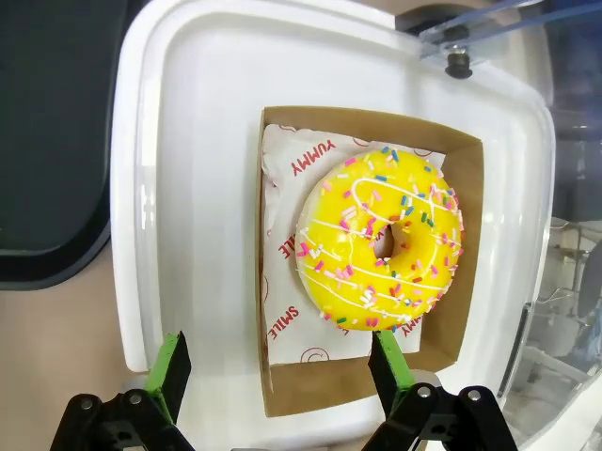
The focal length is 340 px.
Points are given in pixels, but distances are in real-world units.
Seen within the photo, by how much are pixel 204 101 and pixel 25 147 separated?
0.091 metres

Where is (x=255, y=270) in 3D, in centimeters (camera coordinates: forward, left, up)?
(16.6, 2.3, -1.9)

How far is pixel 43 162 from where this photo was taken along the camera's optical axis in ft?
0.407

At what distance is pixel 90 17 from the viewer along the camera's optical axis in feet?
0.387

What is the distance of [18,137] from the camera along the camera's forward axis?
0.116 m

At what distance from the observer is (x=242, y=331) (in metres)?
0.170

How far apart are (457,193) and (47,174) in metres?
0.220

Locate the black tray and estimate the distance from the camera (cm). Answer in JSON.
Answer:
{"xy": [52, 141], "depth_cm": 12.4}

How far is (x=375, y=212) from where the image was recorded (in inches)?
5.90

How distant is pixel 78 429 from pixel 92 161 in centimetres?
11.5

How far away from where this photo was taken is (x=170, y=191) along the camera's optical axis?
0.142 m

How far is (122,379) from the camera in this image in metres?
0.156

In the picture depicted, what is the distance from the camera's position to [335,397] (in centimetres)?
16.7

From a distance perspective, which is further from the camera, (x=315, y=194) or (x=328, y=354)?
(x=328, y=354)

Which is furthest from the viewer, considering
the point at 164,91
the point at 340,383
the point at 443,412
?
the point at 340,383

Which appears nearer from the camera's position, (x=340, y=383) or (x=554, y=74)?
(x=340, y=383)

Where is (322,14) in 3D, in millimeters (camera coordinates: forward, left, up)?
(139, -10, 104)

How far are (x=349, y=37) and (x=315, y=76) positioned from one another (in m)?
0.027

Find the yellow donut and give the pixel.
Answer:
(378, 248)
